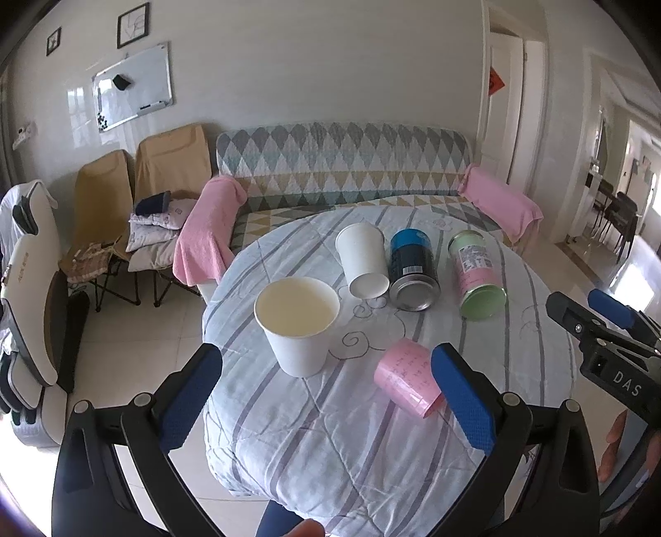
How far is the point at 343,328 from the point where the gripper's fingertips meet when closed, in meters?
0.165

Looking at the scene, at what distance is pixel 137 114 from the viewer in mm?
973

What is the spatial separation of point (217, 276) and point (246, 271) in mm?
535

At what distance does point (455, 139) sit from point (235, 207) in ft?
4.651

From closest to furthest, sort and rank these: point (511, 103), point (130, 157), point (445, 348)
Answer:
1. point (445, 348)
2. point (130, 157)
3. point (511, 103)

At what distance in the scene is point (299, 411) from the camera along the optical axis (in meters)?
0.213

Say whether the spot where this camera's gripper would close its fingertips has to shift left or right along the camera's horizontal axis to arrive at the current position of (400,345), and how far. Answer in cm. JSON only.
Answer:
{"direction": "right", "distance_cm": 6.8}

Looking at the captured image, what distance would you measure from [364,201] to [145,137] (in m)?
1.400

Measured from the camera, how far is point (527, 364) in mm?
225

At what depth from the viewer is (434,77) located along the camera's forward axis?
1.161 m

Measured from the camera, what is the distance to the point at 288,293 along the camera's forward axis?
22.6cm

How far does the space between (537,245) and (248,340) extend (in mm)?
2506

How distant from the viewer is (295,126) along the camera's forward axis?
121.8 centimetres

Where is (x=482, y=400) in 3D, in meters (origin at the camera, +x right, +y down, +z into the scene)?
(0.051, 0.042, 0.063)

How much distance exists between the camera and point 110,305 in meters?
1.220

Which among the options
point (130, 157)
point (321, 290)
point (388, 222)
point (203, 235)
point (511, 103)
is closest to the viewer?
point (321, 290)

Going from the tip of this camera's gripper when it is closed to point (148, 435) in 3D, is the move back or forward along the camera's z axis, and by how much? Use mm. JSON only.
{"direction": "back", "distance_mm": 84}

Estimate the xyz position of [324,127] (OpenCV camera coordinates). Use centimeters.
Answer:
(-0.3, -79.6, 123.7)

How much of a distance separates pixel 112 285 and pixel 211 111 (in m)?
1.333

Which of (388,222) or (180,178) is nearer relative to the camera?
(388,222)

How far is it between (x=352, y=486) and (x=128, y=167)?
1.804 meters

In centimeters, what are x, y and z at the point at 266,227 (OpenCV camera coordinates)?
(-26.4, -20.2, 113.0)

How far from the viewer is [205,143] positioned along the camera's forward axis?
114.6 centimetres

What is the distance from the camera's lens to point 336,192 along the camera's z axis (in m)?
1.328

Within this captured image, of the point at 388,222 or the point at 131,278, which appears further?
the point at 131,278

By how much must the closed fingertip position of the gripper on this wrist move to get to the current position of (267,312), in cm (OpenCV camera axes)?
(-4.6, -0.1, 7.4)
